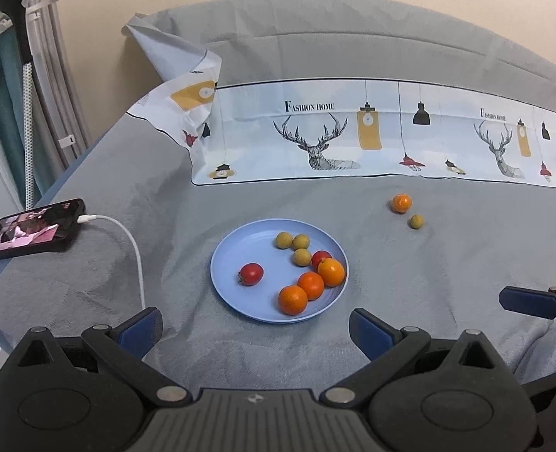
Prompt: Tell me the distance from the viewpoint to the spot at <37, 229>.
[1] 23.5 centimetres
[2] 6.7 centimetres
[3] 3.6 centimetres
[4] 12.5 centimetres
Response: 1

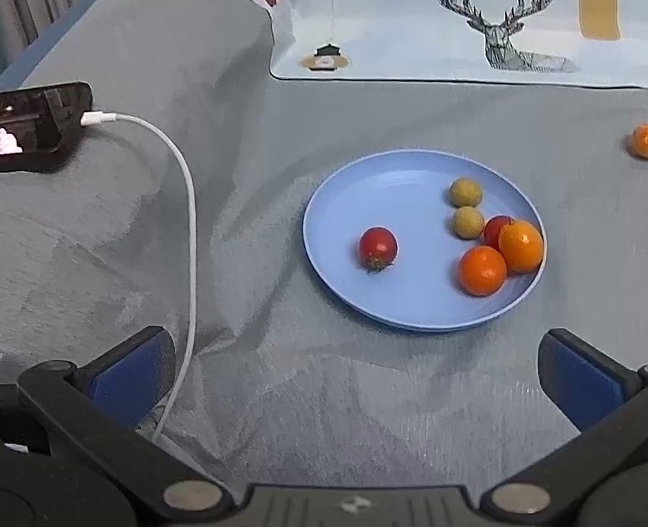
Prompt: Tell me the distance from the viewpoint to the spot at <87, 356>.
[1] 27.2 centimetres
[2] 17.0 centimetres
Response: 1

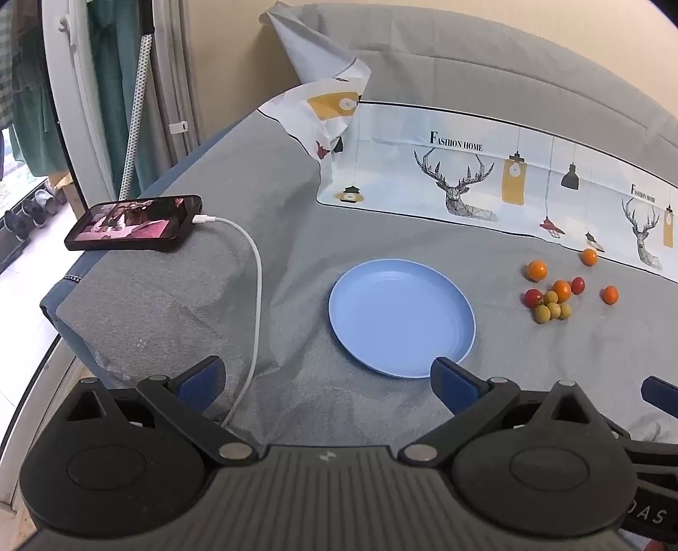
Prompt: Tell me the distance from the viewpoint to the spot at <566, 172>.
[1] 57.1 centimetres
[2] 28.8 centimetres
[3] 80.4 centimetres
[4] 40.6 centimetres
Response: 1

